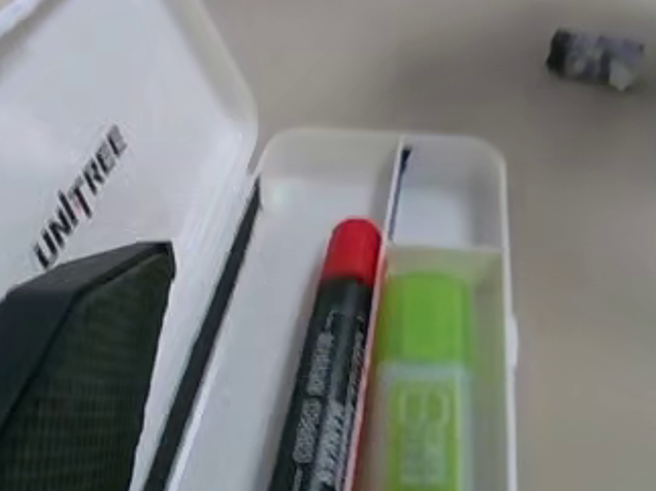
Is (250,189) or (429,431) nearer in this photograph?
(429,431)

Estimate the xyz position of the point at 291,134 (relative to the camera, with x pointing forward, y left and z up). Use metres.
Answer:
(0.295, 0.013, 0.041)

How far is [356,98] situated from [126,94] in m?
0.126

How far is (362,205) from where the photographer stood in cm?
28.4

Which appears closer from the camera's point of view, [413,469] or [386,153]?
[413,469]

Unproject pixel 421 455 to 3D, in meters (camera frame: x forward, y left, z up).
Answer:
(0.200, -0.024, -0.052)

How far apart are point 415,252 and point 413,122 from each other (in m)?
0.091

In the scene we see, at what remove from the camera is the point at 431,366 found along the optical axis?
218 mm

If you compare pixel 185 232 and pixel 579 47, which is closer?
pixel 185 232

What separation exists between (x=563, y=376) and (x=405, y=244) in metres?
0.062

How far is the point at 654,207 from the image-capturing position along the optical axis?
0.279 m

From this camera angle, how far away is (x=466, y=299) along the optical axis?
0.239m

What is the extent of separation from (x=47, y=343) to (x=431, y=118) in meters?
0.268

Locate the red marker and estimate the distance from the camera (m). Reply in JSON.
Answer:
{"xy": [311, 418], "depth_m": 0.203}

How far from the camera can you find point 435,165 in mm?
290

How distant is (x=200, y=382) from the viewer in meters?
0.233

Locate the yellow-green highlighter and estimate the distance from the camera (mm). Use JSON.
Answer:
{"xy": [419, 477], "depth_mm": 195}

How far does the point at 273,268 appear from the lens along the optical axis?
267mm

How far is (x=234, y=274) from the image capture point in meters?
0.263
